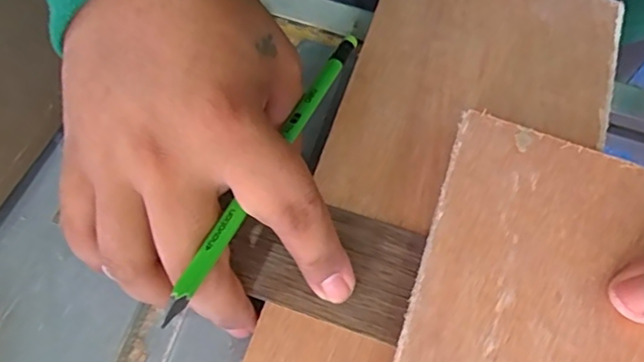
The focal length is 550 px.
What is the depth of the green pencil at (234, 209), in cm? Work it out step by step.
Edge pixels: (352, 37), (161, 324)
Real size parallel to the image plane: about 13.5 cm
Size in the image = sqrt((352 - 161)^2 + (324 - 37)^2) = 345 px
Distance = focal length * real size / size in the image = 550 * 13.5 / 345 = 21.5 cm
